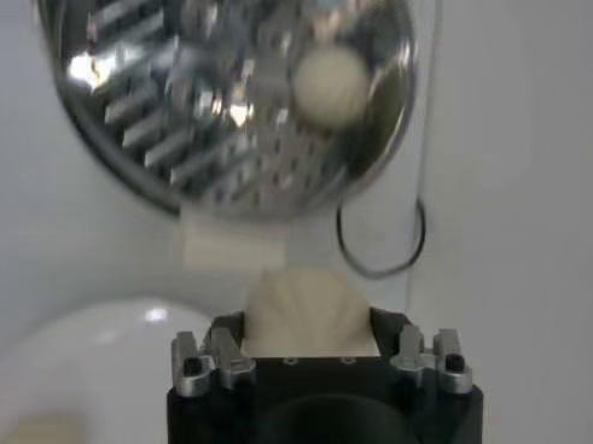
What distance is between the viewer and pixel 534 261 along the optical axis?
0.564 meters

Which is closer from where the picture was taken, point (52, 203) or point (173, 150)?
point (173, 150)

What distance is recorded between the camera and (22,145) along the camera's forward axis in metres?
0.420

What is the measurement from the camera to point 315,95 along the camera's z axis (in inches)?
14.61

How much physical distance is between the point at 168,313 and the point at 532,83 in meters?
0.599

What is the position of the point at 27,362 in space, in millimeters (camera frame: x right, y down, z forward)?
(-272, 142, 392)

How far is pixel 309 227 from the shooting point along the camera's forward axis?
548mm

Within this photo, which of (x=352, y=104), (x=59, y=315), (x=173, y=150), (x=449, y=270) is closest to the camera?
(x=173, y=150)

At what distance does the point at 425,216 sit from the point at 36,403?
1.805ft

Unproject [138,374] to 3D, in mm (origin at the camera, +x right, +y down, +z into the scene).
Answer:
(-177, 171, 439)

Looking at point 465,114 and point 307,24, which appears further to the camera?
point 465,114

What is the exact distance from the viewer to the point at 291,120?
38.4 cm

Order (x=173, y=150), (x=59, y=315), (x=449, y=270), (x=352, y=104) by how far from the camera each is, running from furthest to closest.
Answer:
1. (x=449, y=270)
2. (x=59, y=315)
3. (x=352, y=104)
4. (x=173, y=150)

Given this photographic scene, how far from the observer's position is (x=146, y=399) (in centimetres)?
44.1

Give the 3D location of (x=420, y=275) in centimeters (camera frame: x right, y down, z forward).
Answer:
(19.0, 8.2, 60.7)

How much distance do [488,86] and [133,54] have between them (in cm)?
50.4

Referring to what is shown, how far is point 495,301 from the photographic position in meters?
0.566

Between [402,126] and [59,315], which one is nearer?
[402,126]

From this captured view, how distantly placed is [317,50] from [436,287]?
385 mm

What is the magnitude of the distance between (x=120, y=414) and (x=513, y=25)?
74.9 cm

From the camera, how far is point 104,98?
1.037 ft

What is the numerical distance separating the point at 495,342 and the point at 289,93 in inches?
17.33

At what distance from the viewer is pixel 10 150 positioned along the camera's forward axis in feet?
1.364
